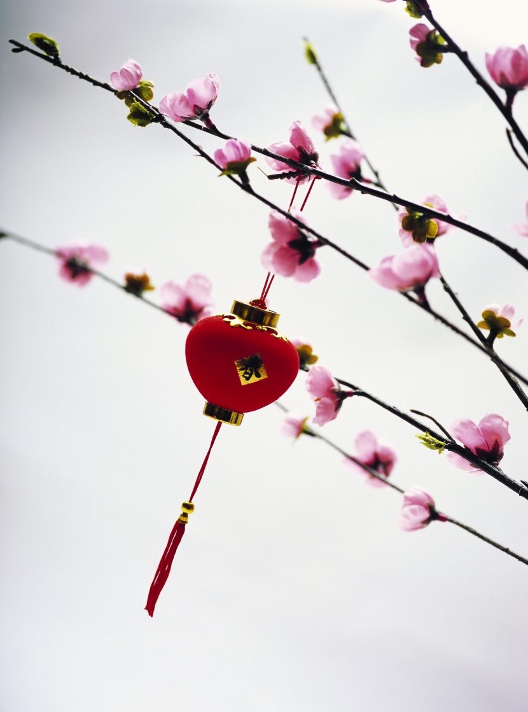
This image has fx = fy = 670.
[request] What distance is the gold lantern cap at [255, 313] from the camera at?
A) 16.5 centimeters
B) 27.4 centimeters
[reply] B)
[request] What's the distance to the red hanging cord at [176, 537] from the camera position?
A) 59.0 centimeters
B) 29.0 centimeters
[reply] B)
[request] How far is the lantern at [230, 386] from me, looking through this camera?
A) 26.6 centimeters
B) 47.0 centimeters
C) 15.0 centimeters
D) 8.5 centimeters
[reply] A)
